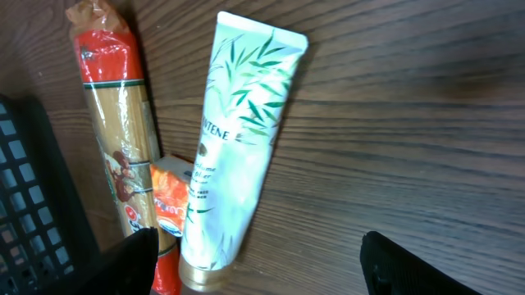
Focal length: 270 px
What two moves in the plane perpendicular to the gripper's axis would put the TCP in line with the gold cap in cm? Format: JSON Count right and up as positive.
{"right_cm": -4.5, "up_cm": -11.8}
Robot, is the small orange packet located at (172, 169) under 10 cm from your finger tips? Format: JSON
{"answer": false}
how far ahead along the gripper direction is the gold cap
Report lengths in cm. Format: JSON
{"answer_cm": 7.8}
